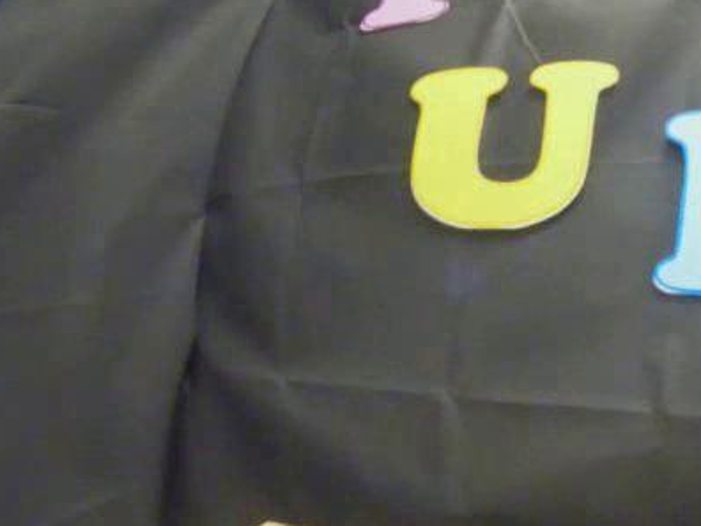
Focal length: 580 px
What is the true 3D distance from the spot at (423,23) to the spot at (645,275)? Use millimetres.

692 mm

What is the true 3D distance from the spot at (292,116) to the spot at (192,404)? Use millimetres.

718 mm

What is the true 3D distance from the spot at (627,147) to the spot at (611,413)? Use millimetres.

438 mm

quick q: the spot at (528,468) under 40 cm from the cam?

No

